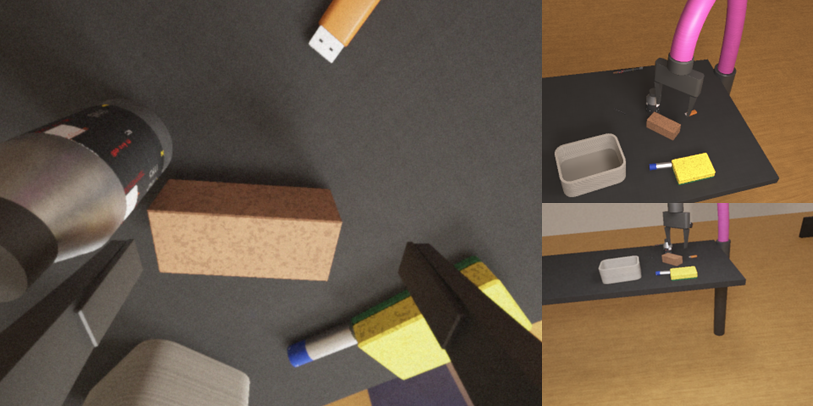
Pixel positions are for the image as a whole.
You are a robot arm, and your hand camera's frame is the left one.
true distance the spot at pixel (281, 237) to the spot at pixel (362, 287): 0.113 m
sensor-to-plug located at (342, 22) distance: 0.123 m
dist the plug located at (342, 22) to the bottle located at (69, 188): 0.128 m
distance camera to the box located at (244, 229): 0.147 m
